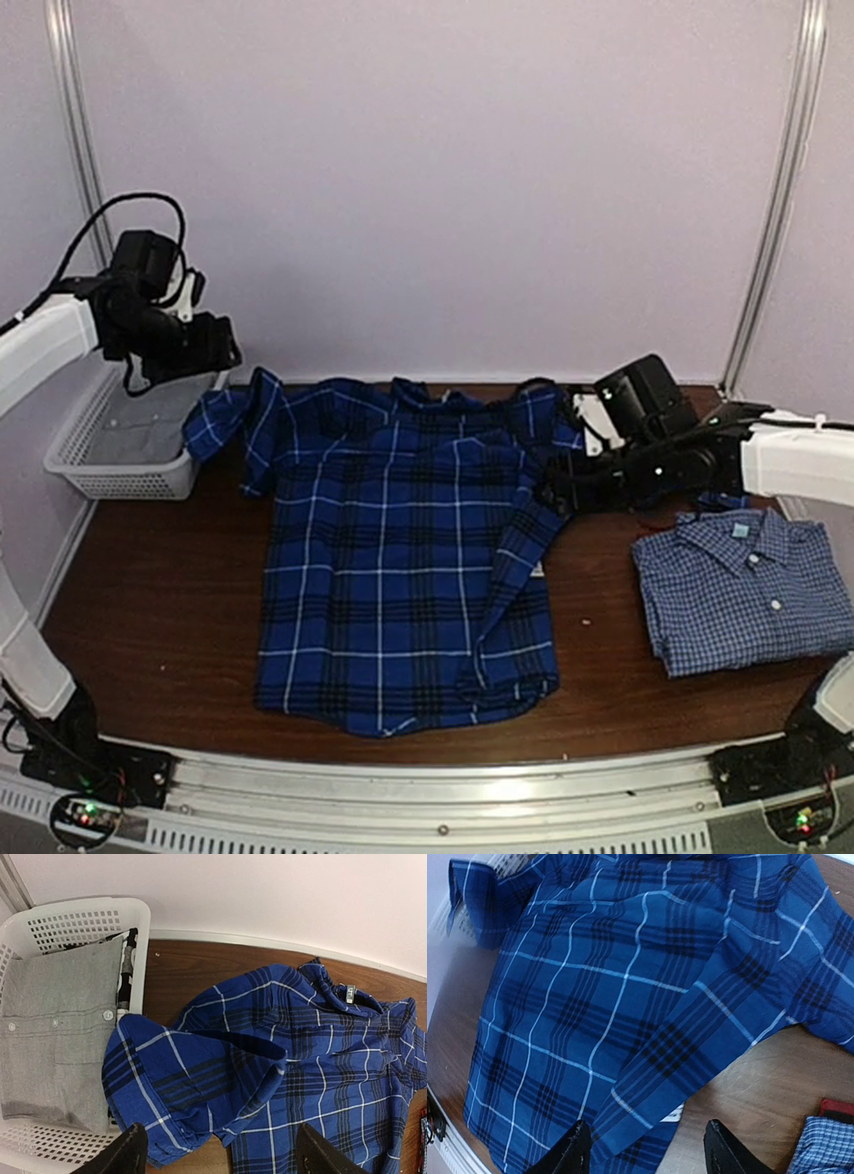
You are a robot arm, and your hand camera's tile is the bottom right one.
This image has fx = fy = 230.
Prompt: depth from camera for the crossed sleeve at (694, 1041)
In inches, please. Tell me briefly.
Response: The estimated depth of the crossed sleeve at (694, 1041) from the camera is 7.7 in.

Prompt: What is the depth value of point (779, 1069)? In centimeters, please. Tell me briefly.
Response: Relative to the camera, point (779, 1069) sits at a depth of 19.5 cm.

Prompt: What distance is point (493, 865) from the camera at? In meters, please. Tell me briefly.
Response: Measured from the camera, point (493, 865) is 0.354 m away.

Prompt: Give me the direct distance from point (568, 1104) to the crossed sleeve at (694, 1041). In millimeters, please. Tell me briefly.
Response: Taking depth into account, point (568, 1104) and the crossed sleeve at (694, 1041) are 170 mm apart.

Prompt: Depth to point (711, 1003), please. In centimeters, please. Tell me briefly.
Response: Seen from the camera, point (711, 1003) lies at a depth of 19.9 cm.

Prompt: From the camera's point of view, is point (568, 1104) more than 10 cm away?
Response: yes

